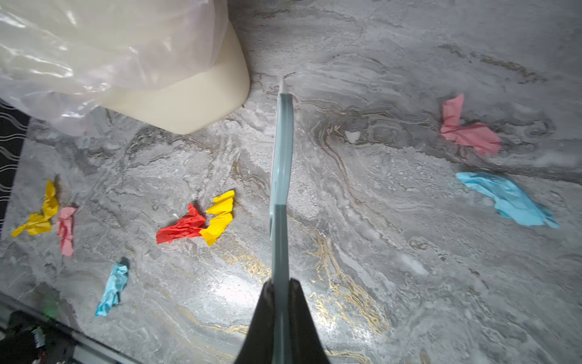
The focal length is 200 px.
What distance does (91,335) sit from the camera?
15.41 inches

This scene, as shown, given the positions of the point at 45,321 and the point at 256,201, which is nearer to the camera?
the point at 256,201

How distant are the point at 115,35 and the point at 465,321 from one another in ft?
1.445

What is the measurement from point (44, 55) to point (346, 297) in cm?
37.5

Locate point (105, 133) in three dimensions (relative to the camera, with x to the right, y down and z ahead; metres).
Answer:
(-0.389, -0.092, 0.452)

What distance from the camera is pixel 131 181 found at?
41.3 centimetres

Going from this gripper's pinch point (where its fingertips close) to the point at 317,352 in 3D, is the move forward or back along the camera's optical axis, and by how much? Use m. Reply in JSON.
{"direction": "back", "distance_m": 0.035}

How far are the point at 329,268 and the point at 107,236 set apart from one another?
0.437 meters

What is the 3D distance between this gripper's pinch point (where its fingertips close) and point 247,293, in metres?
0.257

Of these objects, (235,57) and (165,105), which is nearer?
(165,105)

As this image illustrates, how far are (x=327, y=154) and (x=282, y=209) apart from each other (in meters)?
0.225

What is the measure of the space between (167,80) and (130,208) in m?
0.315

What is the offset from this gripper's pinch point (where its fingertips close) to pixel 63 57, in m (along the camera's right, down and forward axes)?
(-0.158, -0.133, 0.055)

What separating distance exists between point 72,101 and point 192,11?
13.3 centimetres

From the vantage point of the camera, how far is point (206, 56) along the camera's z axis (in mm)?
218

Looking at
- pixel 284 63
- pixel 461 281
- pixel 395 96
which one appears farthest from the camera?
pixel 284 63

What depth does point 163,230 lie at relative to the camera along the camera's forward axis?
0.358 metres

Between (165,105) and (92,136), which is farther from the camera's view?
(92,136)

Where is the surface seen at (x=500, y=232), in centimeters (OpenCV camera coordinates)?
(26.1, 6.1, 24.1)

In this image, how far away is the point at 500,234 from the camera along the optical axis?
0.241 metres

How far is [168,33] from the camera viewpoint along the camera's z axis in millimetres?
178

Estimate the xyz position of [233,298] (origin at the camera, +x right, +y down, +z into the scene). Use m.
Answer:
(-0.075, 0.179, 0.322)

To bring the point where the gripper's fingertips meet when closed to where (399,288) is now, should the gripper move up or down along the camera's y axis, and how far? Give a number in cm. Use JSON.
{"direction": "down", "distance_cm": 8.3}

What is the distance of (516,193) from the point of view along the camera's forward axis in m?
0.229

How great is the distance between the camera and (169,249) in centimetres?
36.7

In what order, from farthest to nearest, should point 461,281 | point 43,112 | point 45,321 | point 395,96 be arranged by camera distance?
point 45,321 > point 395,96 > point 461,281 > point 43,112

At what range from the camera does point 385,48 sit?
0.306m
